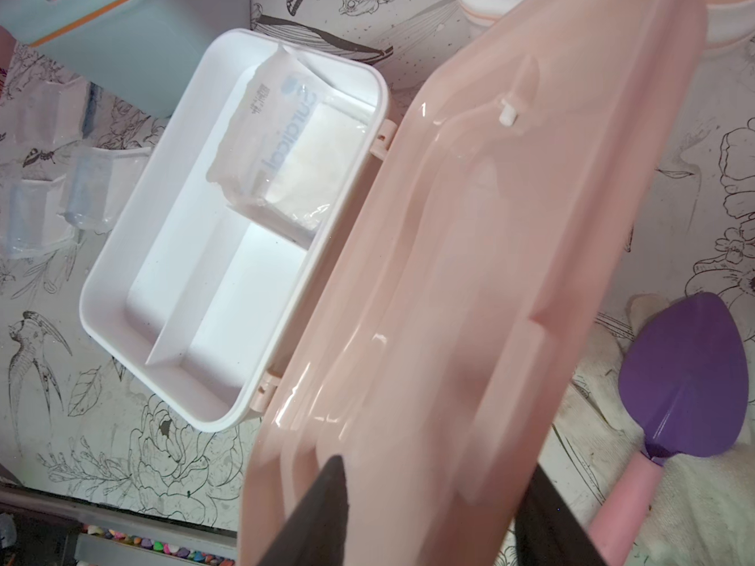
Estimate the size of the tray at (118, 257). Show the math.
True span ~ 21.2 cm
Edges: (153, 392), (315, 50)
Apparent span = sqrt((315 - 153)**2 + (392 - 50)**2) = 378 px
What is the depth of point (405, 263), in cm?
19.6
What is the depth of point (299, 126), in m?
0.246
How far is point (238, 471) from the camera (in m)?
0.344
